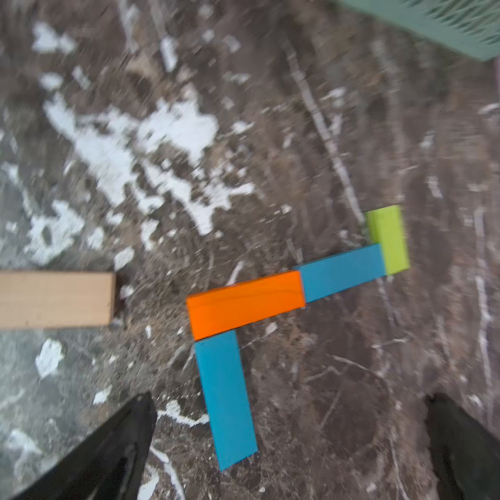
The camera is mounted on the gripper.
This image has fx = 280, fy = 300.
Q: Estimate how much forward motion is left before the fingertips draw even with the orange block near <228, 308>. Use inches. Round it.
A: 4 in.
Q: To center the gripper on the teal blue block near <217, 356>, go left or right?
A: Left.
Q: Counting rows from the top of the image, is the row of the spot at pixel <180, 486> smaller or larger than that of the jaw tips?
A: Larger.
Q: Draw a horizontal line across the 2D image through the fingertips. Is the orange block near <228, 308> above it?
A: Yes.
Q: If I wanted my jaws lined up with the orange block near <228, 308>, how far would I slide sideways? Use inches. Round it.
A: Left: 2 in.
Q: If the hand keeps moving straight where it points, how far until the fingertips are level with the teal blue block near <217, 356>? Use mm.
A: 85 mm.
